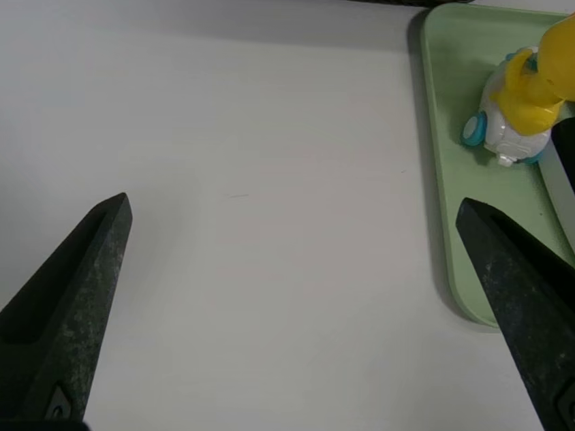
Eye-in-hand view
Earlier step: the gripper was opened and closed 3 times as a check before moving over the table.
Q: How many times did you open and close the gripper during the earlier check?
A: I opened and closed the gripper 3 times.
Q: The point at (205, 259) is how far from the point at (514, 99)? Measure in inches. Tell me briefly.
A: 9.6 in or so.
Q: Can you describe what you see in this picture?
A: Your two dark gripper fingers are open above a plain white surface, with a green tray on the right holding a yellow and white toy duck and a partly hidden black and white object.
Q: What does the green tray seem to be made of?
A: plastic
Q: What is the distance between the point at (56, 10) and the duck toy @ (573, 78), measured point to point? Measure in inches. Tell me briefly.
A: 14.3 in
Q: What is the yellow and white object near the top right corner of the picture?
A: a toy duck
